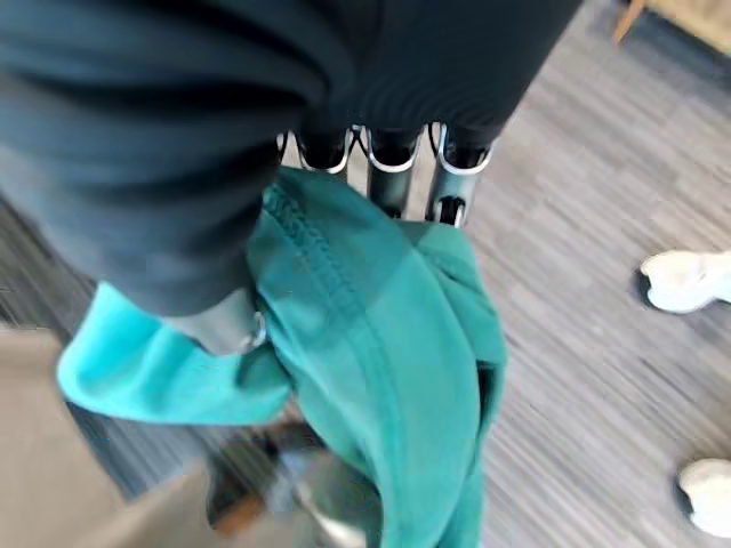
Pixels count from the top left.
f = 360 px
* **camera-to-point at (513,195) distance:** 0.855 m
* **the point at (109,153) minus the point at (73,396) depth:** -0.072 m
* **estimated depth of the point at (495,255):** 0.830 m
